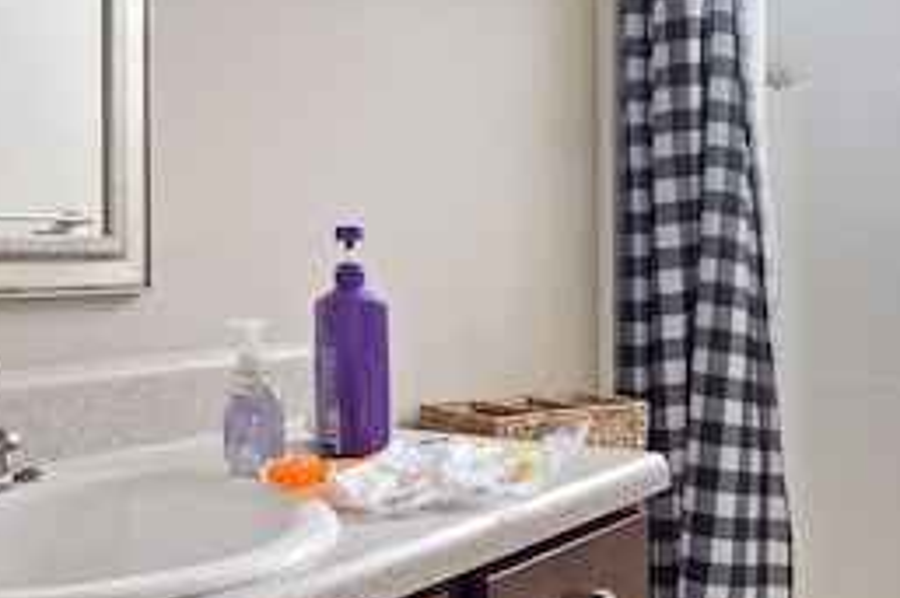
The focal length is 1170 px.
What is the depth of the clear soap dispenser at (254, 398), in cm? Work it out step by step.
Edge pixels: (254, 318), (254, 477)
Actual size: about 16.5 cm
Apparent size = 477 - 318 = 159 px
Distance = focal length * actual size / apparent size = 1170 * 16.5 / 159 = 121.4 cm
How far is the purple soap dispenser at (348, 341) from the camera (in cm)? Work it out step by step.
Edge pixels: (352, 225), (352, 459)
Actual size: about 26.0 cm
Apparent size = 459 - 225 = 234 px
Distance = focal length * actual size / apparent size = 1170 * 26.0 / 234 = 130.0 cm
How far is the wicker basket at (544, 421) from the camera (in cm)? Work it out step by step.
Edge pixels: (420, 405), (648, 425)
Actual size: about 35.4 cm
Apparent size = sqrt((648 - 420)^2 + (425 - 405)^2) = 229 px
Distance = focal length * actual size / apparent size = 1170 * 35.4 / 229 = 180.9 cm
